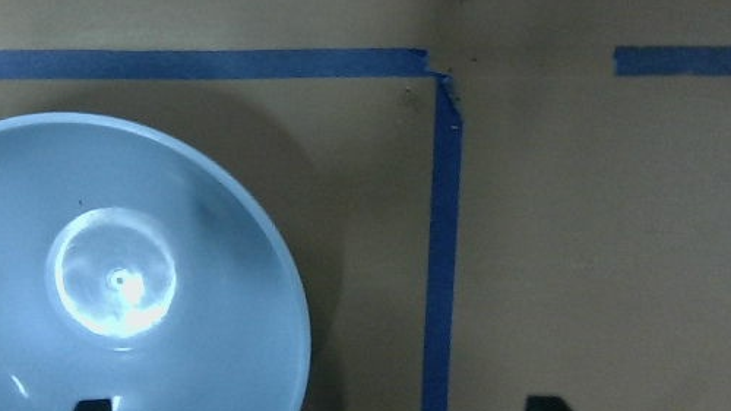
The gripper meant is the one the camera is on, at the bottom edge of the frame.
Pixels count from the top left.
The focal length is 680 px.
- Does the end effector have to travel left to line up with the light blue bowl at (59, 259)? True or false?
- True
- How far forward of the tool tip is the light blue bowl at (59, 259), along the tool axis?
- 3.3 inches
